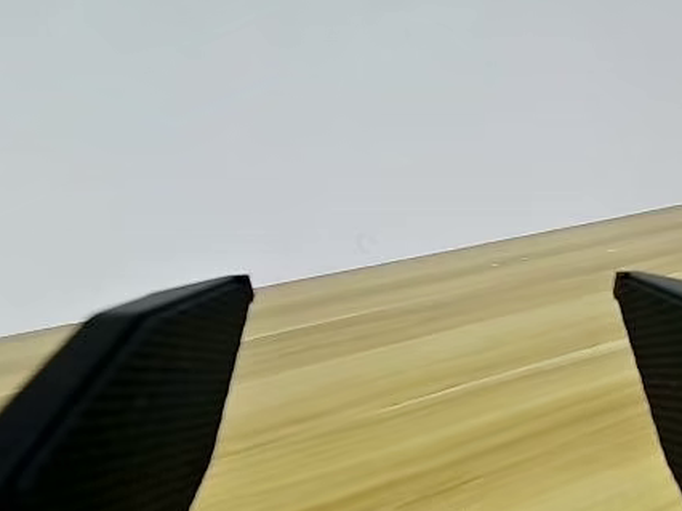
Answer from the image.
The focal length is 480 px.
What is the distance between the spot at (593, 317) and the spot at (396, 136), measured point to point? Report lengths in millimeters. Roughly 379 mm in a straight line.
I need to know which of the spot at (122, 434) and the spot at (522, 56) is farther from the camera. The spot at (522, 56), by depth.
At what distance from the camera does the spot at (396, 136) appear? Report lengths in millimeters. Approximately 695 mm.
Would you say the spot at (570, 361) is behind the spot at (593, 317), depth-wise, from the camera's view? no
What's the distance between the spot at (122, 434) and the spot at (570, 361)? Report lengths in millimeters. I'd say 376 mm.
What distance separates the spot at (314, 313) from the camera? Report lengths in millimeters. Depth: 581 mm.
